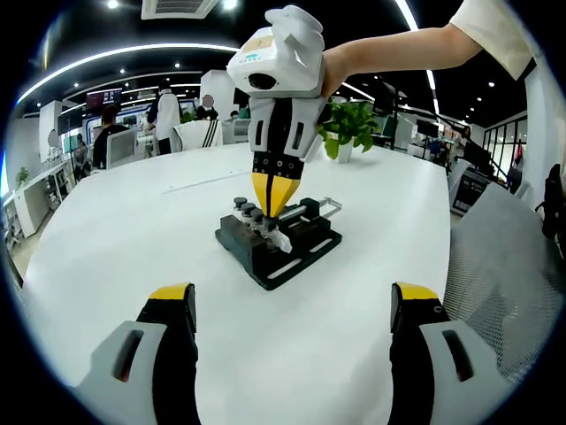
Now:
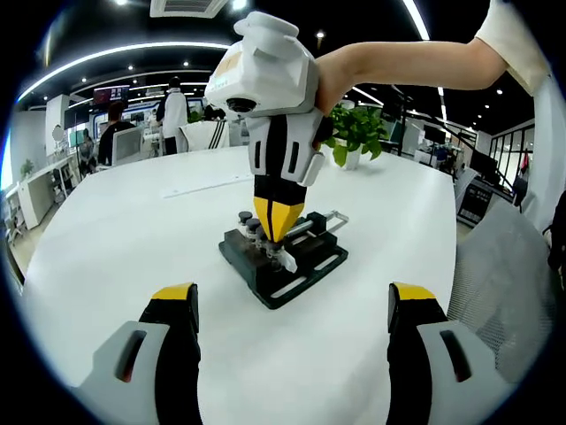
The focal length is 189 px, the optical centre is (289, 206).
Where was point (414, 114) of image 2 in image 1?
[406, 109]
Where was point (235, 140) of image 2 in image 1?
[228, 138]
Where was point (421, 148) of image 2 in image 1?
[414, 142]
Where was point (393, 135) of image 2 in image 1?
[385, 130]
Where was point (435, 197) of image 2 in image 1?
[428, 187]
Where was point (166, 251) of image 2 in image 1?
[164, 242]
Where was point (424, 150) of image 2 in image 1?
[417, 144]
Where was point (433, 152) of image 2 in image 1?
[426, 146]
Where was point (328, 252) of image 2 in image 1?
[322, 236]
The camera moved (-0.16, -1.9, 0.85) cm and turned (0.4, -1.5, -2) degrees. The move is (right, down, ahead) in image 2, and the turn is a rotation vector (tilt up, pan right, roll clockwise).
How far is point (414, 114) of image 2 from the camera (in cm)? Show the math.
Match in image 1: (406, 109)
Lens distortion: too large to triangulate
Estimated depth ≈ 417.1 cm
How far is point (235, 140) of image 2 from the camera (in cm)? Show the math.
Match in image 1: (228, 138)
Lens distortion: too large to triangulate
Estimated depth ≈ 117.5 cm
